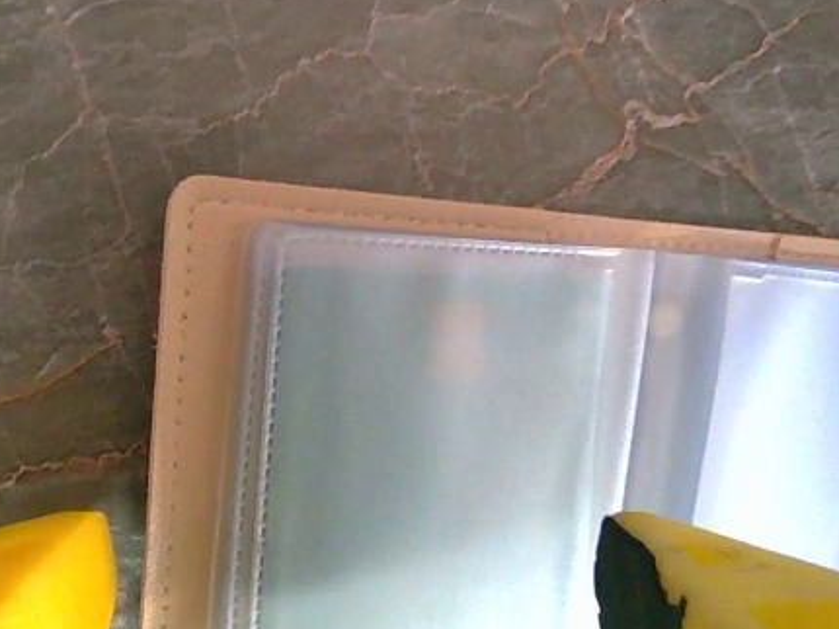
- In order to align with the beige cover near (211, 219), should the arm translate left or right?
- left
- Along the direction of approach, how far does the beige cover lie ahead of the tips, in mm?
- 31 mm
- In the wrist cam, what up/down offset separates the end effector's pointing axis from the beige cover, in mm?
- up: 31 mm
